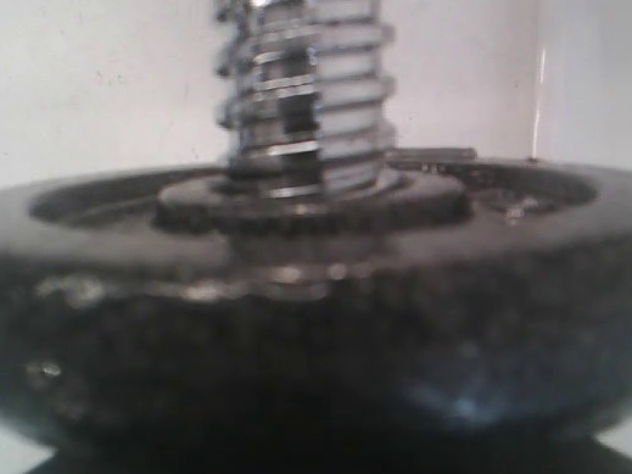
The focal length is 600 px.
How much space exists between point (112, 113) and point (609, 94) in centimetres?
14.9

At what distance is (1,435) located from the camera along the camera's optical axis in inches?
6.68

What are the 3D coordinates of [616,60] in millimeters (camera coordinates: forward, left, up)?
(175, -88, 52)

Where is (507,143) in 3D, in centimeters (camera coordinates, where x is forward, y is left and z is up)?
(17.3, -5.5, 2.7)

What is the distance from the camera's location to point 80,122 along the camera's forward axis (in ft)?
0.611

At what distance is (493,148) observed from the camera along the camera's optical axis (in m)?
0.173

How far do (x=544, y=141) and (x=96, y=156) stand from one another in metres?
0.134

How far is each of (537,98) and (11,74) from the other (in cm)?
16.5

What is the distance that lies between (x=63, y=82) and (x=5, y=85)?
0.064ft

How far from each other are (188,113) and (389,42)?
0.214 ft

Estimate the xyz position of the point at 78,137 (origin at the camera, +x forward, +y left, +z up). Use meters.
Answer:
(0.185, 0.074, 0.031)

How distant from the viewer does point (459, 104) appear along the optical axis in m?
0.176

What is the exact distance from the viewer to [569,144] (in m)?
0.172

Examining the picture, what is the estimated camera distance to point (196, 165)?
0.179 meters

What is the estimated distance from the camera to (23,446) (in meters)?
0.169

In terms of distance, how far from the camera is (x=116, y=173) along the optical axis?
0.176m

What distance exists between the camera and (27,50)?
19.2cm
